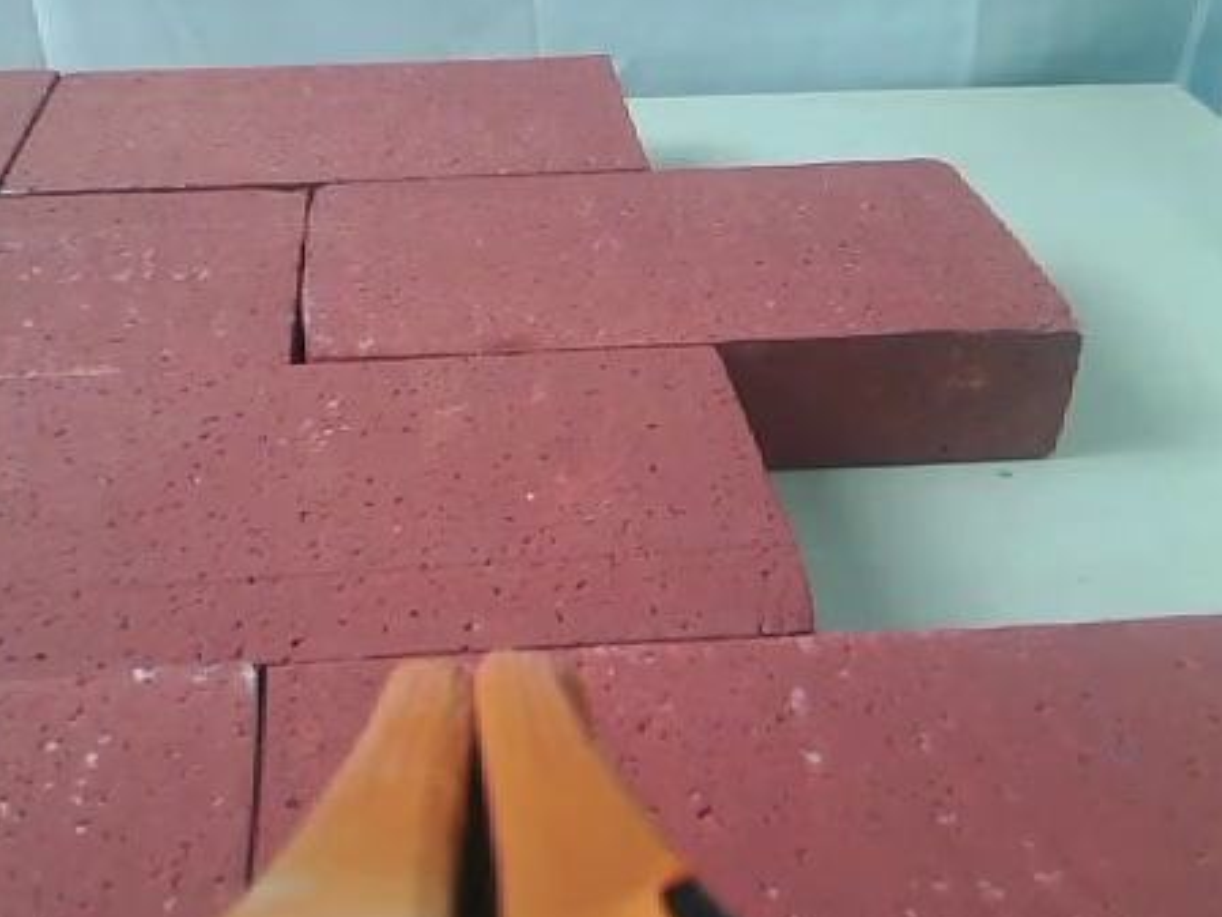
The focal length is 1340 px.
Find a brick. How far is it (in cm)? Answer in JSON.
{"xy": [885, 322], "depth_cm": 40.2}
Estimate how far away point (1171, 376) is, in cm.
46.5
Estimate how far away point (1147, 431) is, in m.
0.44
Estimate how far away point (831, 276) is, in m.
0.42
